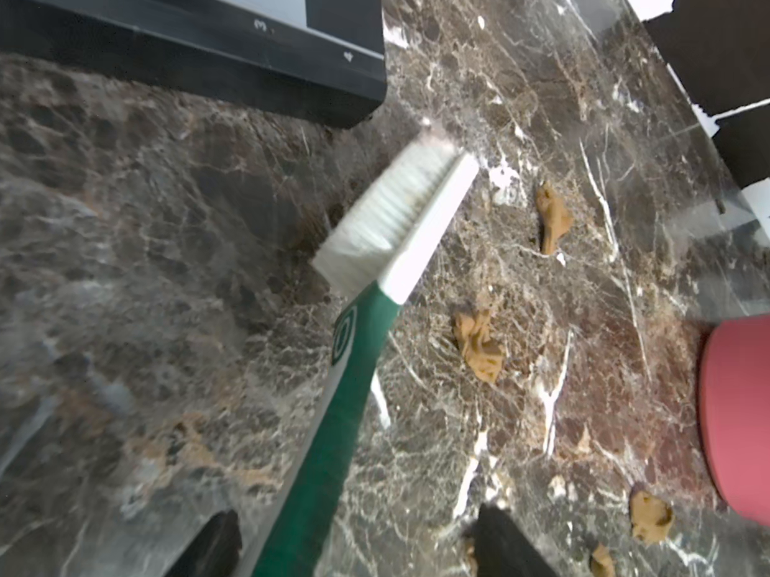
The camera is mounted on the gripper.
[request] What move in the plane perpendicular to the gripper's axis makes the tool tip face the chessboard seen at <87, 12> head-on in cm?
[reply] left by 6.4 and up by 9.9
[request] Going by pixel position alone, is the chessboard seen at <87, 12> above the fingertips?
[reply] yes
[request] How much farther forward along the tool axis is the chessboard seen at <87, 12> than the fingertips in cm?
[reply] 5.7
